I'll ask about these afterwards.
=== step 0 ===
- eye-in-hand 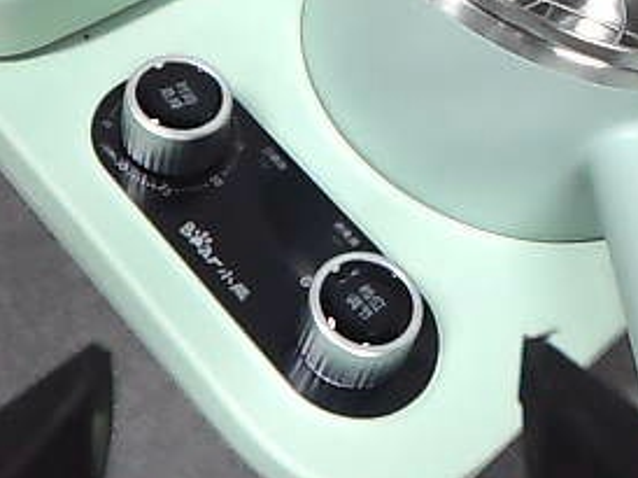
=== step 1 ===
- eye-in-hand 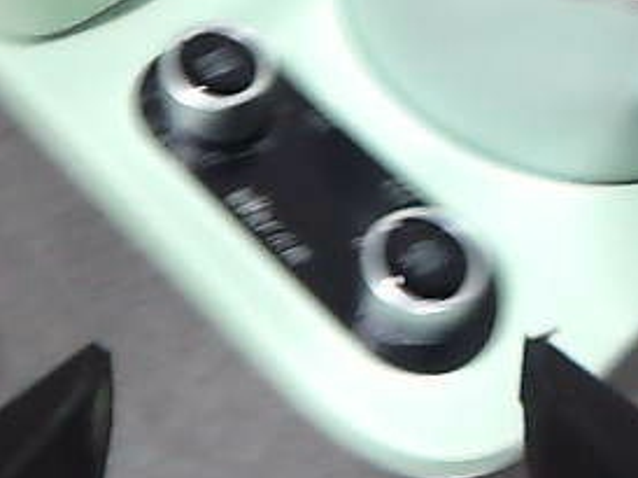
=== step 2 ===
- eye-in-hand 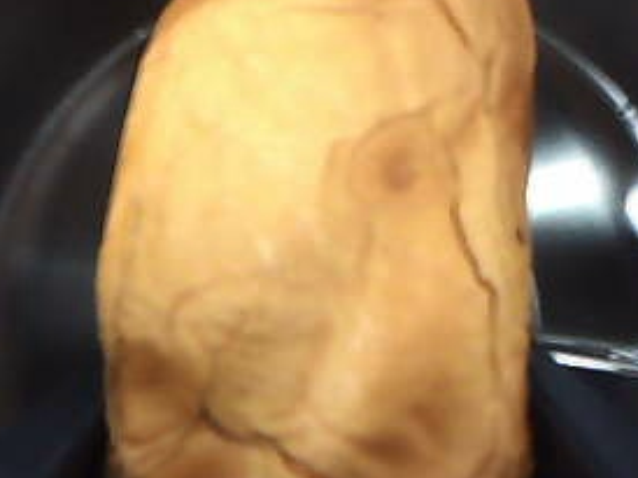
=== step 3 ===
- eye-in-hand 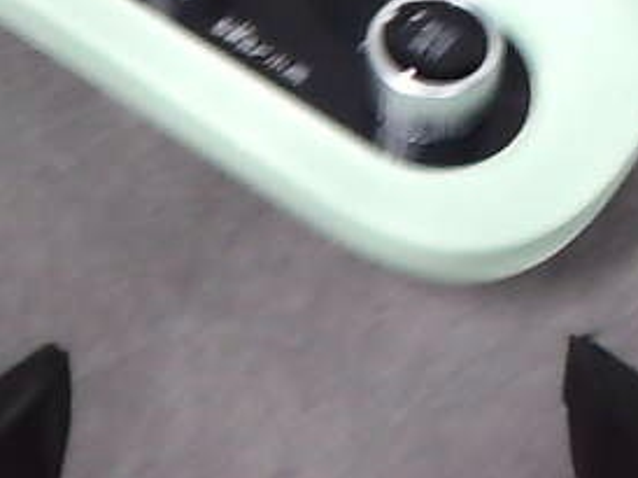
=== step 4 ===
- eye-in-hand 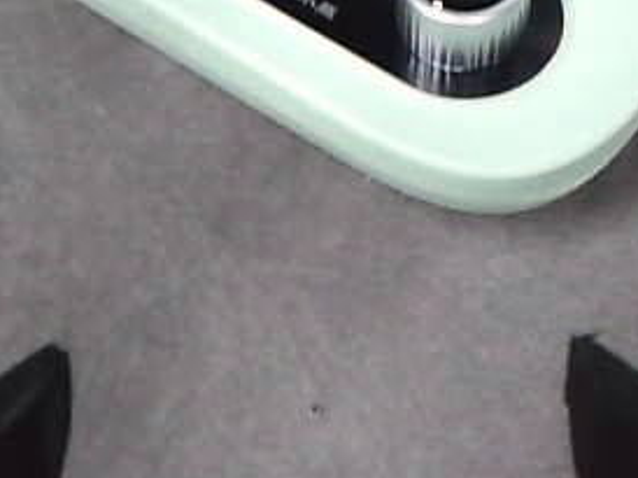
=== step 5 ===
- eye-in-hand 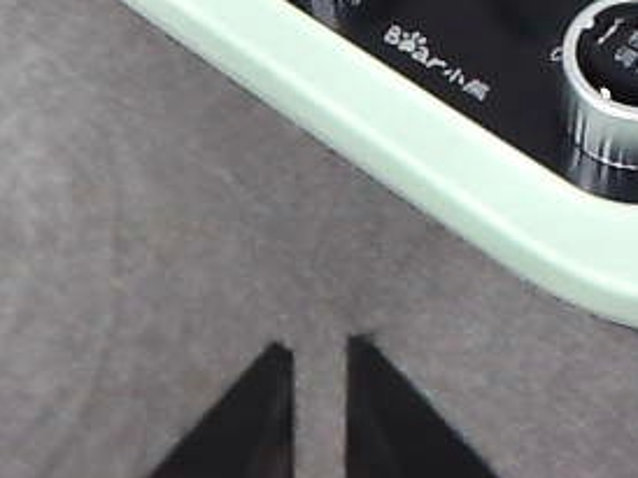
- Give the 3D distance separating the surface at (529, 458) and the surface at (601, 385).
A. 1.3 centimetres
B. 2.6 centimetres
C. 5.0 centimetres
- B
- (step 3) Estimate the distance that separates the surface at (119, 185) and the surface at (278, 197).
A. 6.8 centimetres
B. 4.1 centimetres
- A
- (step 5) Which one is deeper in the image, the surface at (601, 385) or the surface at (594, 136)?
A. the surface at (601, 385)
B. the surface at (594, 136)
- A
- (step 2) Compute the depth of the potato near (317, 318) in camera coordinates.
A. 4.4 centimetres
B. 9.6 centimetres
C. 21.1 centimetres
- B
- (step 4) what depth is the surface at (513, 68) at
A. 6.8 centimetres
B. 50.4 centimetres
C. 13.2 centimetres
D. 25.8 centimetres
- D
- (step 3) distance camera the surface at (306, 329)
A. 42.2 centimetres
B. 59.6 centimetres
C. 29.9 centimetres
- C
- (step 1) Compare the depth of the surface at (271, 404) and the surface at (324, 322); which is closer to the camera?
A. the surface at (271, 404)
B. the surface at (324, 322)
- B
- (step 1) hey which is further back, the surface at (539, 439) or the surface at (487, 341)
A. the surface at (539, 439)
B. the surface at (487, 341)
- B
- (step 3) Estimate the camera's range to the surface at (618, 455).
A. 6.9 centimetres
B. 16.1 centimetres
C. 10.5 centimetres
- C
